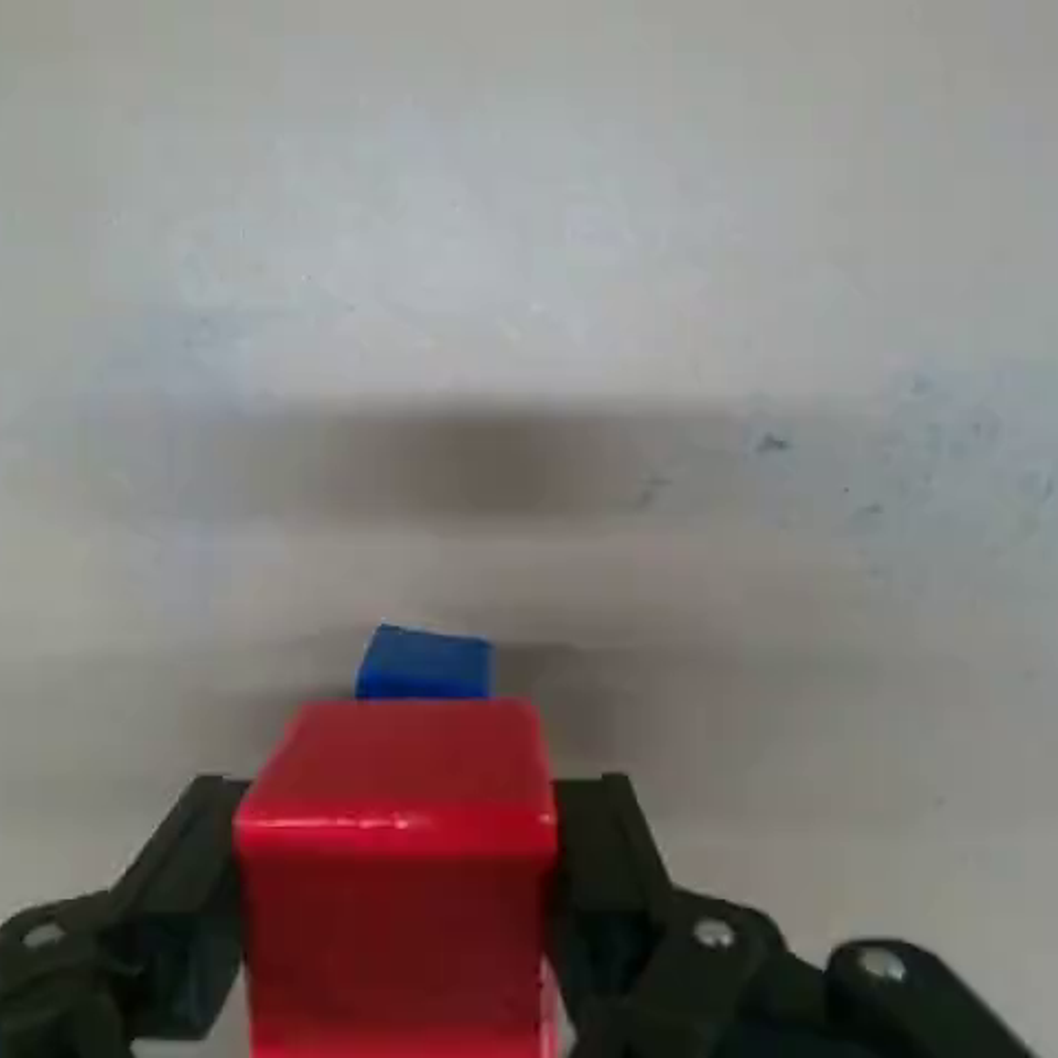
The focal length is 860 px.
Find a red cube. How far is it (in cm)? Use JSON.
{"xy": [400, 825], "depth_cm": 11.7}
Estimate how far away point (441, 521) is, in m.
0.220
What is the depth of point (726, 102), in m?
0.200
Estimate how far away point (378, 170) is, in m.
0.204
